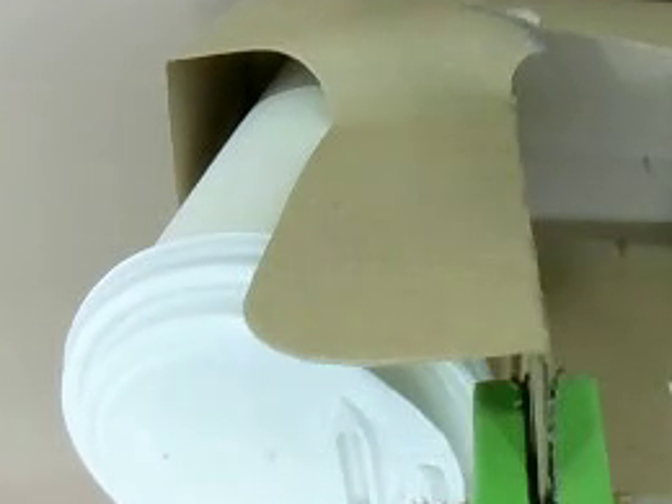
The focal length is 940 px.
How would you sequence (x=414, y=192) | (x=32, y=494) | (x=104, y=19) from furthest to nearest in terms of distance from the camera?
(x=32, y=494), (x=104, y=19), (x=414, y=192)

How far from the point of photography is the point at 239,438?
189mm

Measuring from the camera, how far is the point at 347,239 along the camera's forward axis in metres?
0.163

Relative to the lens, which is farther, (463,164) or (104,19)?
(104,19)

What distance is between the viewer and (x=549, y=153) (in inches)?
12.67

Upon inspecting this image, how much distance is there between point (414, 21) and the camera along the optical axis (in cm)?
26.3

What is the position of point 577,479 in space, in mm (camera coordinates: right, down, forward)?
(32, 31, 122)

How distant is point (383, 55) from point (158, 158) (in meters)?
0.133

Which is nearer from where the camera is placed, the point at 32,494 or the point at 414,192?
the point at 414,192

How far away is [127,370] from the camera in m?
0.189

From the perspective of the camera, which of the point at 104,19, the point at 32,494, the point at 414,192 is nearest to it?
the point at 414,192

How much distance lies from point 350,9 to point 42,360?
0.216 meters

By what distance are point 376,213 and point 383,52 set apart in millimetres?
83

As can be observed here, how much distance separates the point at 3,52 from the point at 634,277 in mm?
245

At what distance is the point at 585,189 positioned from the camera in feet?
1.070

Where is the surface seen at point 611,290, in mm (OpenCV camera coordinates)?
(89, 13, 297)

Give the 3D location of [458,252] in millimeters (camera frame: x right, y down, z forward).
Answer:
(21, 0, 158)

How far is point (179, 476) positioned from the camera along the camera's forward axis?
198mm

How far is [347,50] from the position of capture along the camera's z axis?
241 millimetres

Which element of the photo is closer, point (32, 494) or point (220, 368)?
point (220, 368)

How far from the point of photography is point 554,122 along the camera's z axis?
31.7 centimetres

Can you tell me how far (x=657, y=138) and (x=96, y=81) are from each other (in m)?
0.204

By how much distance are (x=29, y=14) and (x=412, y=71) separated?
17.0 cm
